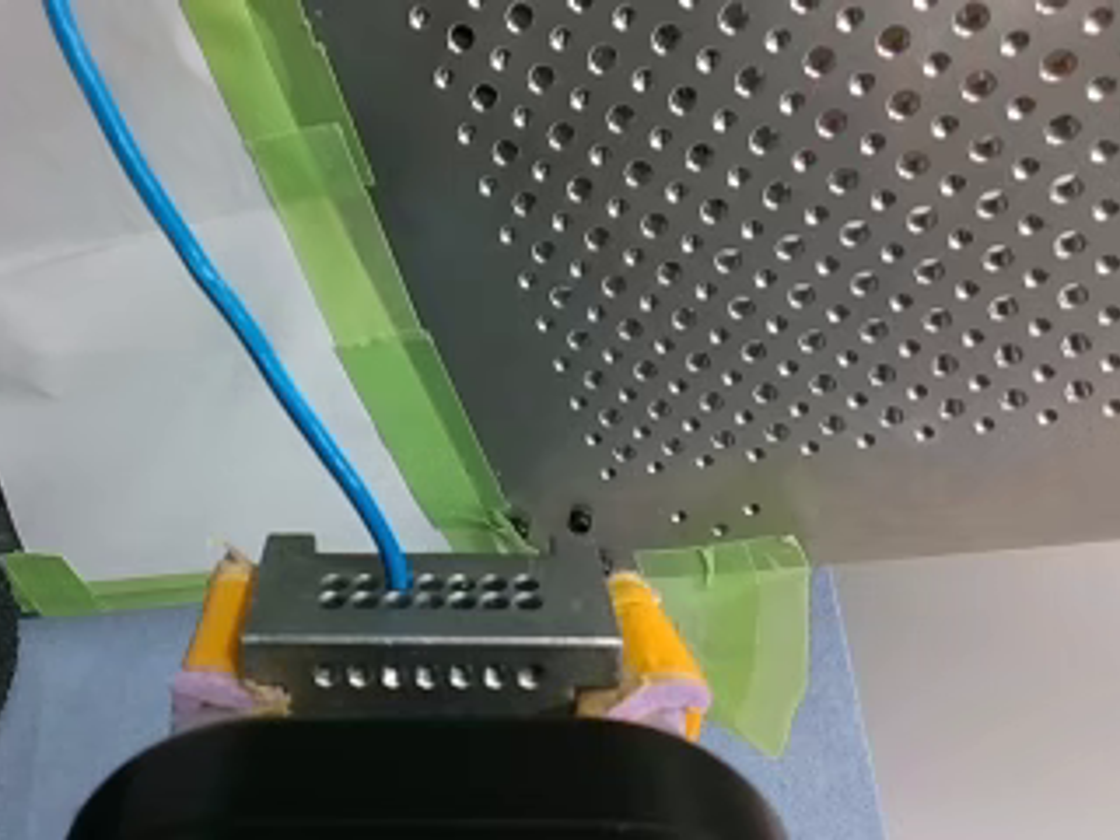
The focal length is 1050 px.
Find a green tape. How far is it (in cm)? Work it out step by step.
Pixel: (736, 586)
Edge pixels: (720, 543), (743, 737)
Size in the image = √((743 − 720)² + (737 − 543)²) = 195 px
Real size ≈ 8.2 cm
Distance from the camera = focal length × real size / size in the image = 1050 × 8.2 / 195 = 44.2 cm
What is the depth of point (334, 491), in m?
0.504
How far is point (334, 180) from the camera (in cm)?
38.1
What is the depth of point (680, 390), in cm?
40.8
